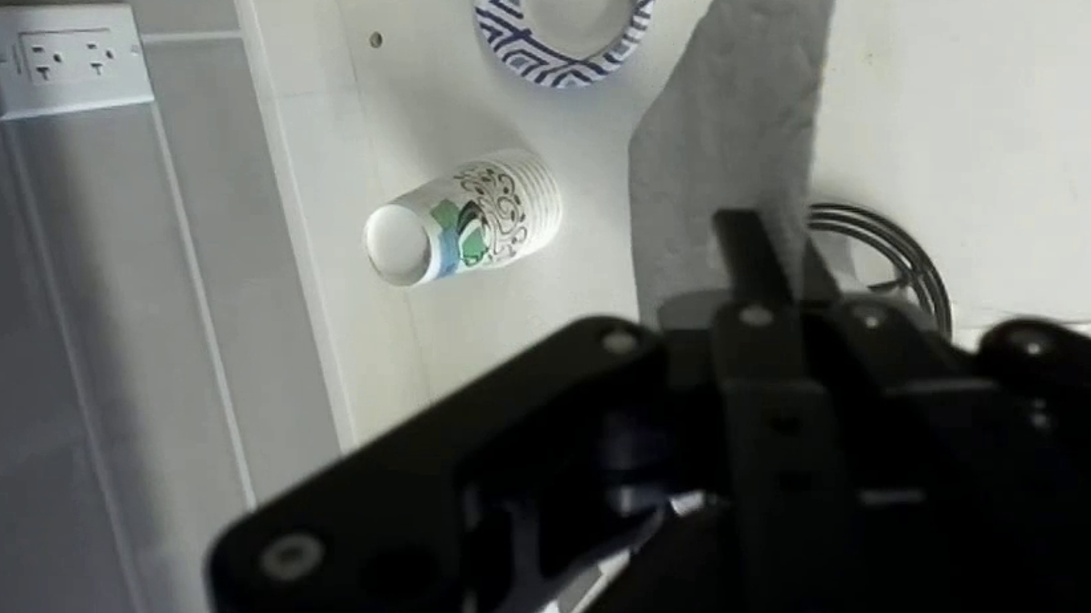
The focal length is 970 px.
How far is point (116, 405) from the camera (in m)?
0.635
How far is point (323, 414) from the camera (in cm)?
79.6
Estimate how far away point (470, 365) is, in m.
0.861
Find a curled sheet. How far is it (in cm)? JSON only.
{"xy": [724, 138], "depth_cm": 18.0}
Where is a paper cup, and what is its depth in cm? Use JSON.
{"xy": [477, 218], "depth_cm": 69.8}
